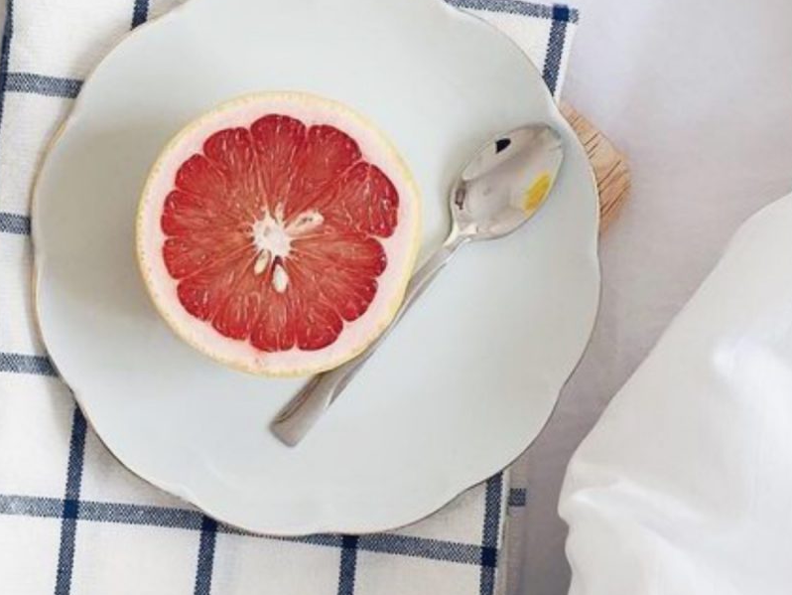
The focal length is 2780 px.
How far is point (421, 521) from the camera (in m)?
0.838
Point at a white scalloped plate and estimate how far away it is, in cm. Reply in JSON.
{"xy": [425, 360], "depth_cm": 83.6}
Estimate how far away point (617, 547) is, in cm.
77.3
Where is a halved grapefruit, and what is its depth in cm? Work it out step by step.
Location: (277, 232)
Edges: (153, 301), (404, 164)
Size in the image = √((404 − 153)² + (301 − 164)²) = 286 px
Real size ≈ 8.3 cm
Depth = focal length × real size ÷ size in the image = 2780 × 8.3 ÷ 286 = 80.7 cm
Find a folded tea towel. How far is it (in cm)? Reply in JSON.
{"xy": [153, 571], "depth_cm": 84.3}
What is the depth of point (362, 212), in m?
0.802
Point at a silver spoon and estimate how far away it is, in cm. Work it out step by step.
Location: (472, 218)
Edges: (280, 439), (554, 126)
Size in the image = √((554 − 280)² + (439 − 126)²) = 416 px
Real size ≈ 12.4 cm
Depth = focal length × real size ÷ size in the image = 2780 × 12.4 ÷ 416 = 82.9 cm
